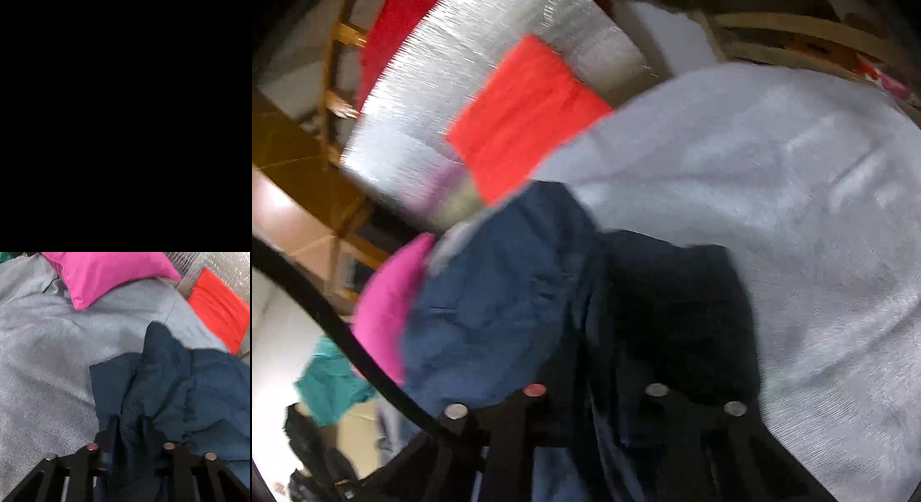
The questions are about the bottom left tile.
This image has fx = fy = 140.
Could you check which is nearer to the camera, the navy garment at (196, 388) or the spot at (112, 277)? the navy garment at (196, 388)
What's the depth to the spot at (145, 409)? 12.7 cm
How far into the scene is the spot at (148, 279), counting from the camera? 32.4 cm
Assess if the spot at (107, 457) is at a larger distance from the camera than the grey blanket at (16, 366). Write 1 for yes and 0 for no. 0
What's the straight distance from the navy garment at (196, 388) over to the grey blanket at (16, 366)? 24.4 cm
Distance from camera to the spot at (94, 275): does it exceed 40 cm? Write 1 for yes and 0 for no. 0
